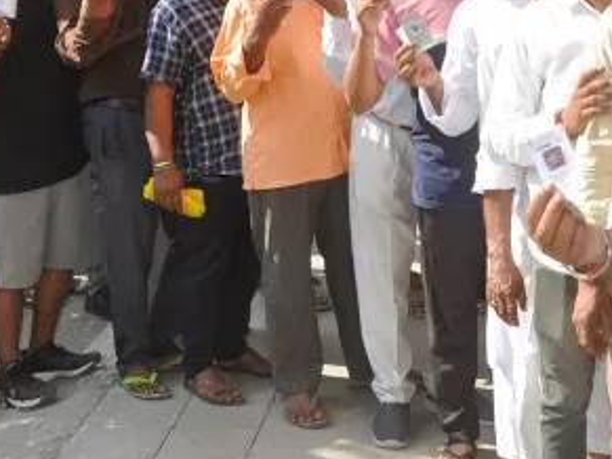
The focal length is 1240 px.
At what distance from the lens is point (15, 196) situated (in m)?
4.98

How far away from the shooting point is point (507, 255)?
3.60m

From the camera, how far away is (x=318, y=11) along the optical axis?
15.5 ft

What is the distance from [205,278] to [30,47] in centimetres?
114

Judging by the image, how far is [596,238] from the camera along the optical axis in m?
2.10

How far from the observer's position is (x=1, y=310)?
513 cm

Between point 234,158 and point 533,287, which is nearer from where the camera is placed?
point 533,287

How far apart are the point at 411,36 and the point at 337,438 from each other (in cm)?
165

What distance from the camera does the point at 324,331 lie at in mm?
6011

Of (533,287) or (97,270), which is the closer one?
(533,287)

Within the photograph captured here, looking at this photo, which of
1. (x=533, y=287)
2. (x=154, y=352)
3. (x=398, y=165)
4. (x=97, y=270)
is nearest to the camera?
(x=533, y=287)

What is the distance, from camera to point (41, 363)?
5.32m

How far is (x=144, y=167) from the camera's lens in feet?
16.8

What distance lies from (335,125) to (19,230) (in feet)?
4.32

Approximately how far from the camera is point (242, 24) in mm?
4563

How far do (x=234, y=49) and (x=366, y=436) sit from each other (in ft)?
5.00

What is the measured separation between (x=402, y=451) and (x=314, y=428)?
0.39 meters

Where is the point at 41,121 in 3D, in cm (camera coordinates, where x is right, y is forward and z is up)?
(-103, 497, 43)

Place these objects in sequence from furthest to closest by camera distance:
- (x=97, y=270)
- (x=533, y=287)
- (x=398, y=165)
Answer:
(x=97, y=270) → (x=398, y=165) → (x=533, y=287)

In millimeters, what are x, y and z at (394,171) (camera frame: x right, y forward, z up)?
(323, 4525, 212)

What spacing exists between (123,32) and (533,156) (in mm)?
2361

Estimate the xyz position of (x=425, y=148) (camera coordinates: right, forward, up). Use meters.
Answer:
(0.41, 4.26, 0.28)

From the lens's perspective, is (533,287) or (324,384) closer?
(533,287)
